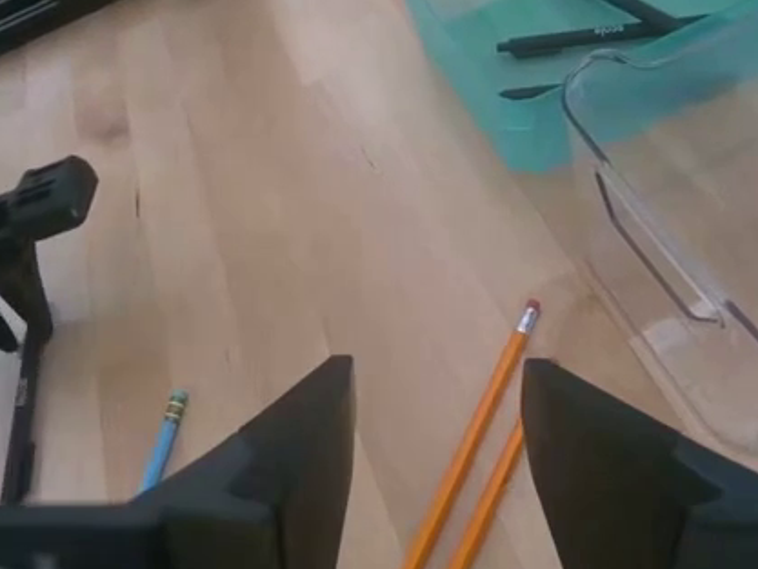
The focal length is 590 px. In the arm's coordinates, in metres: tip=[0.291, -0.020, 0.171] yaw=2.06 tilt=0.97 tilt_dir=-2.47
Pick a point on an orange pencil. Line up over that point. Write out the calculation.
Orange pencil: pixel (506, 366)
Where the gripper would land: (520, 558)
Offset right in the picture ≈ 0.003 m
Offset up in the picture ≈ 0.089 m
Picture right, in the arm's axes = (cos(yaw), sin(yaw)) = (cos(2.06), sin(2.06)) = (-0.470, 0.883)
Picture up, in the arm's axes = (-sin(yaw), cos(yaw)) = (-0.883, -0.470)
Move = offset right · picture right + offset up · picture up = 0.003 · (-0.470, 0.883) + 0.089 · (-0.883, -0.470) = (-0.080, -0.039) m
New position = tip + move = (0.291, -0.020) + (-0.080, -0.039) = (0.211, -0.059) m
Length of the move = √((-0.080)² + (-0.039)²) = 0.089 m
Lined up already (within 0.02 m)? 0.089 ≥ 0.02, so no
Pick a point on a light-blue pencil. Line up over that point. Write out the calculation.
Light-blue pencil: pixel (179, 400)
Where the gripper would land: (520, 558)
Offset right in the picture ≈ -0.178 m
Offset up in the picture ≈ 0.088 m
Picture right, in the arm's axes = (cos(yaw), sin(yaw)) = (cos(2.06), sin(2.06)) = (-0.470, 0.883)
Picture up, in the arm's axes = (-sin(yaw), cos(yaw)) = (-0.883, -0.470)
Move = offset right · picture right + offset up · picture up = -0.178 · (-0.470, 0.883) + 0.088 · (-0.883, -0.470) = (0.006, -0.199) m
New position = tip + move = (0.291, -0.020) + (0.006, -0.199) = (0.297, -0.219) m
Length of the move = √(0.006² + (-0.199)²) = 0.199 m
Lined up already (within 0.02 m)? 0.199 ≥ 0.02, so no
